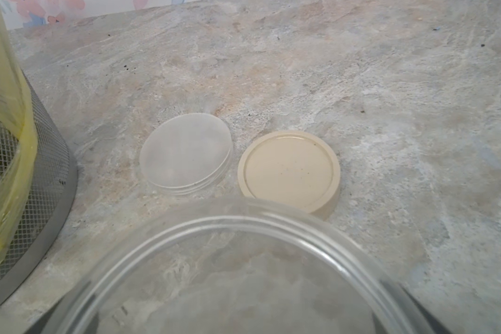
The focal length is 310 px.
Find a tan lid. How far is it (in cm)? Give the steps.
Pixel: (289, 171)
Edge pixels: (242, 154), (339, 183)
Span in pixels = √((339 − 242)² + (183 − 154)²) = 101 px
Physical span ≈ 8.0 cm
Depth = focal length × physical span ÷ span in pixels = 310 × 8.0 ÷ 101 = 24.6 cm
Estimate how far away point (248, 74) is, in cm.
37.6
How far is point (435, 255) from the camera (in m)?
0.204
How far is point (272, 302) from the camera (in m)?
0.195
